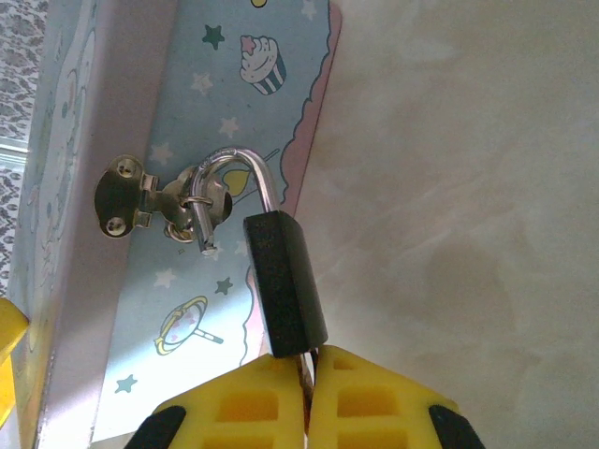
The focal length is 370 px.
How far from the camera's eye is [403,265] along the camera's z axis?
0.352 ft

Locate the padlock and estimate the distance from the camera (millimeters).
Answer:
(284, 281), 73 millimeters

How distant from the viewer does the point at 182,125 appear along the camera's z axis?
10.0 cm

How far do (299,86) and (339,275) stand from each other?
0.217ft

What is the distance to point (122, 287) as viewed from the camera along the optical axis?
105 mm

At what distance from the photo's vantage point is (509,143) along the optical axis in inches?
3.51

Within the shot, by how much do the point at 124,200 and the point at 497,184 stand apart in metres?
0.095

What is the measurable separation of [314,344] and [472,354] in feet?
0.142

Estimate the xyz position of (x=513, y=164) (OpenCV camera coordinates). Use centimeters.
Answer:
(5.2, -1.6, 8.8)

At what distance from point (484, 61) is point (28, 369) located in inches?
6.58

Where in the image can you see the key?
(305, 356)

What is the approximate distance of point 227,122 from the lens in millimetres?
109

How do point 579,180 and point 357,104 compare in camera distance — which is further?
point 357,104

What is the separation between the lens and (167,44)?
0.092m

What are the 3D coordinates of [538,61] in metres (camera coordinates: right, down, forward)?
(0.057, -0.040, 0.086)

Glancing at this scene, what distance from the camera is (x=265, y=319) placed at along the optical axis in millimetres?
73

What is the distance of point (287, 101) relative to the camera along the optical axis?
0.124 meters

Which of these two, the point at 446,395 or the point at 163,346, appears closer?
the point at 446,395

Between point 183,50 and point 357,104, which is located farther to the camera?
point 357,104
